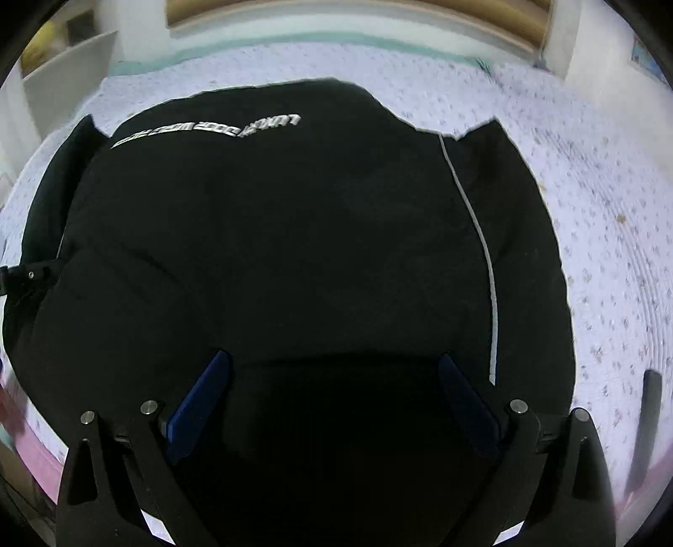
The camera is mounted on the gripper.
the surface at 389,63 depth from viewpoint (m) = 0.51
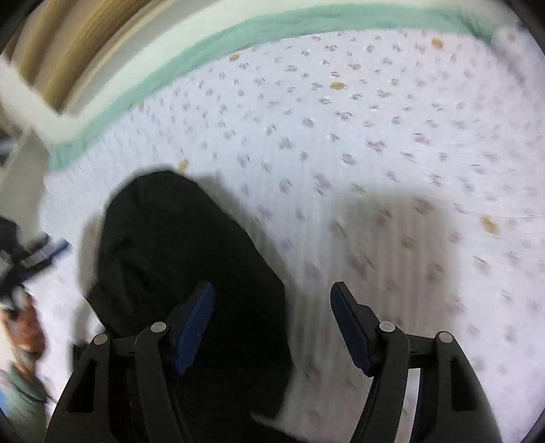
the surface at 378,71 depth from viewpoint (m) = 0.19
